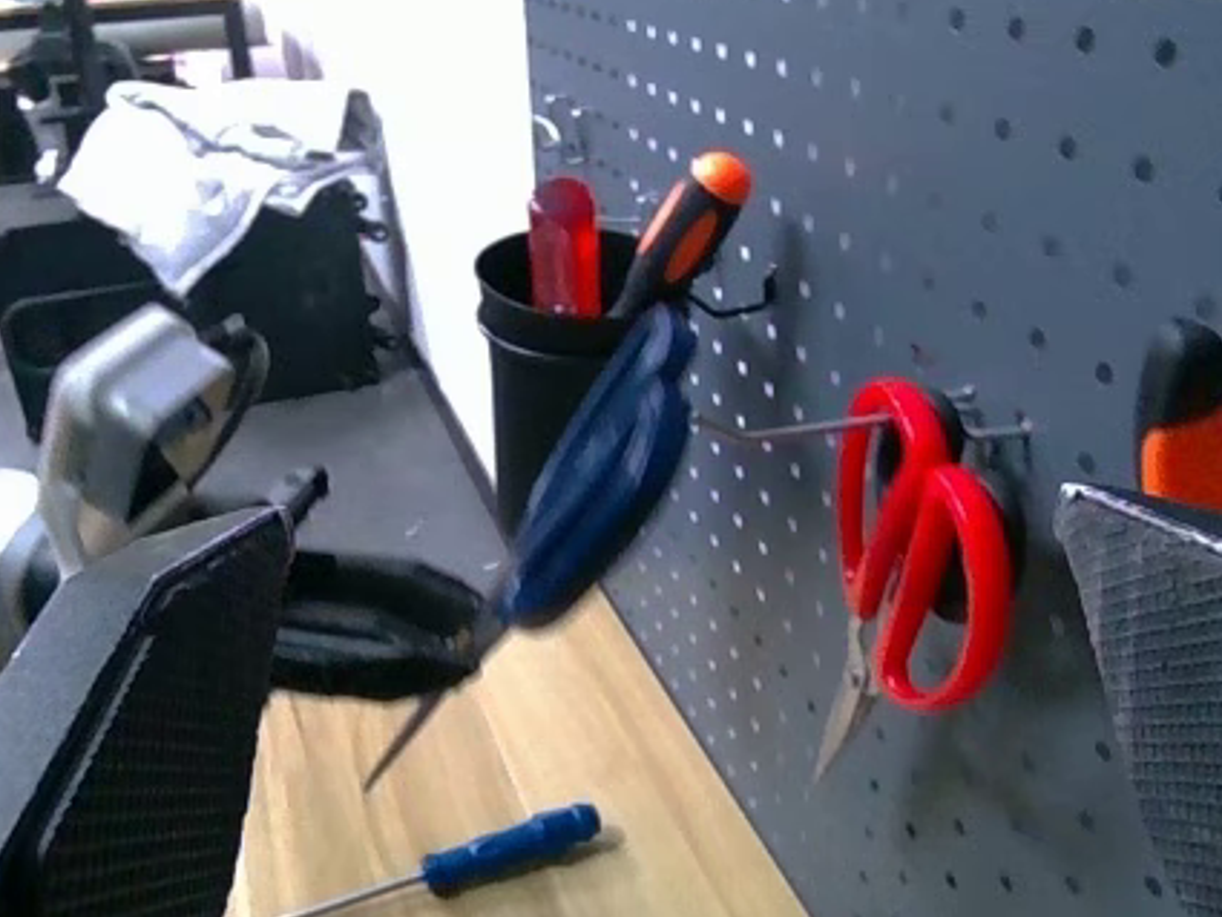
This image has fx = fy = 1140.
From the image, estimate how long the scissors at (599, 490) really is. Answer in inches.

4.4

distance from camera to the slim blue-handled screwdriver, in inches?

20.7

